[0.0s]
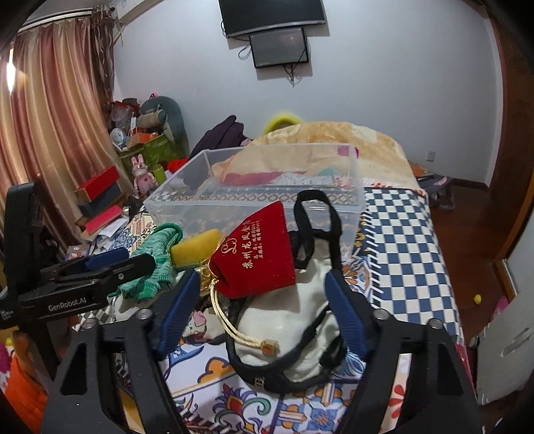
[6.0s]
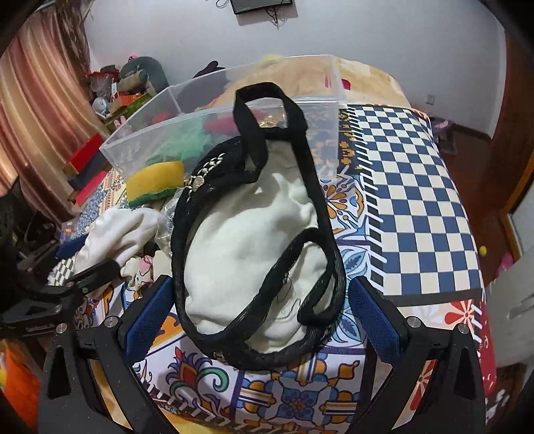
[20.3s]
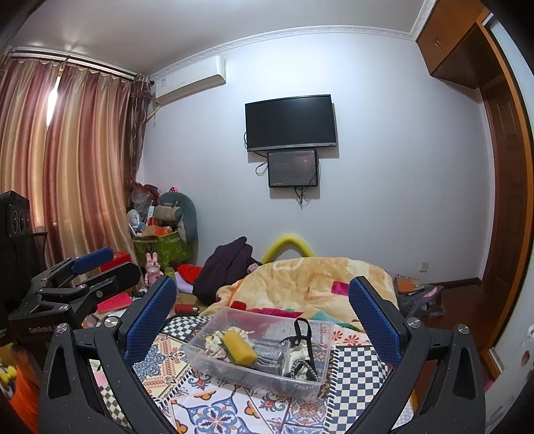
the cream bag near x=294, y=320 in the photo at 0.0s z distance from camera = 13.2 centimetres
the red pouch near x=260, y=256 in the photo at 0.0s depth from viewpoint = 14.2 centimetres
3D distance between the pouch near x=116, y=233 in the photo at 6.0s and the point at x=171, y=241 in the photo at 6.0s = 7.7 centimetres
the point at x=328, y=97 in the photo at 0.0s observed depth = 127.2 centimetres
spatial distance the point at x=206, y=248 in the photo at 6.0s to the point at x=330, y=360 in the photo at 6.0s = 9.0 centimetres
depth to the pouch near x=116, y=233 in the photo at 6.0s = 14.1 centimetres
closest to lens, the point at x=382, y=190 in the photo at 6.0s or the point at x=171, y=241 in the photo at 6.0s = the point at x=171, y=241 in the photo at 6.0s
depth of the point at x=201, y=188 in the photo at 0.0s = 34.9 centimetres
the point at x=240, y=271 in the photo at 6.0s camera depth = 9.2 centimetres
